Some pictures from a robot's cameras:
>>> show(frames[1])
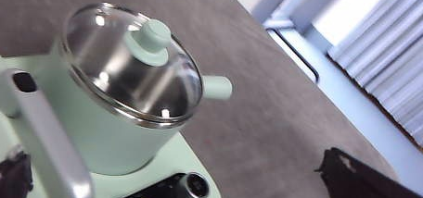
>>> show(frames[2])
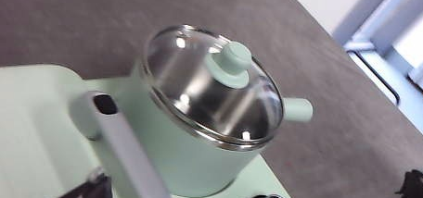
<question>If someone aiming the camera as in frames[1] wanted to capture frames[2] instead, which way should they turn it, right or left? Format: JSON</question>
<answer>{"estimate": "left"}</answer>
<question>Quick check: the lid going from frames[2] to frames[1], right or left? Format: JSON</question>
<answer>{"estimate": "left"}</answer>
